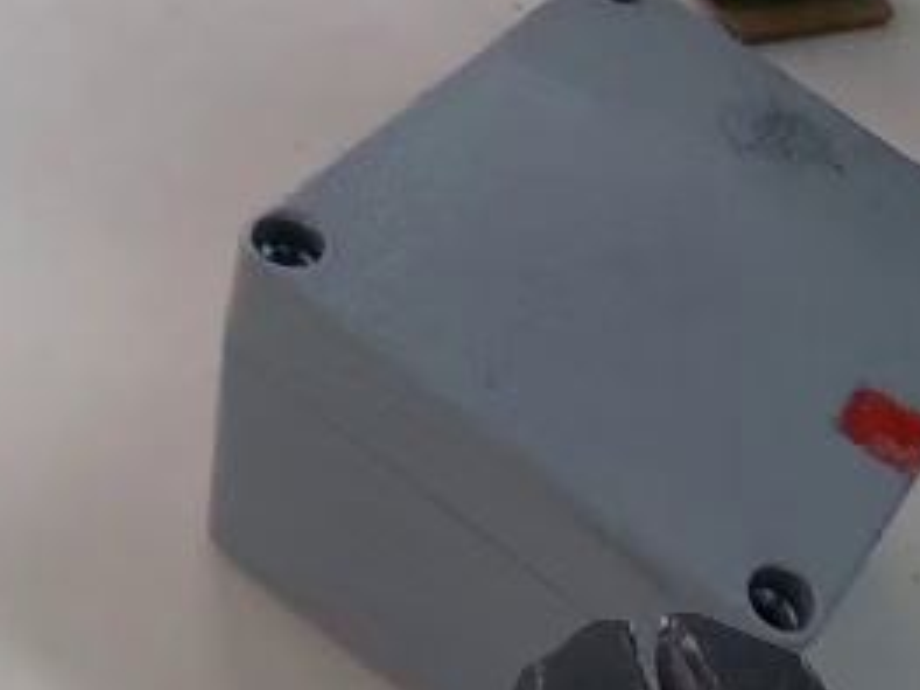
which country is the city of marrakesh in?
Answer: marrakesh is in morocco.
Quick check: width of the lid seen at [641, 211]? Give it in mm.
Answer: It's about 70 mm across.
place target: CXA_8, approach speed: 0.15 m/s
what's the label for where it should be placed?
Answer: CXA_8
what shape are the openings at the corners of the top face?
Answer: they're round.
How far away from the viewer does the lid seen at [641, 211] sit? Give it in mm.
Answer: About 157 mm from the camera.
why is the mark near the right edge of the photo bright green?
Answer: it isn't green, that mark is red.
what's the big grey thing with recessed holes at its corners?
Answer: it looks like a grey enclosure box with a screw-down lid.
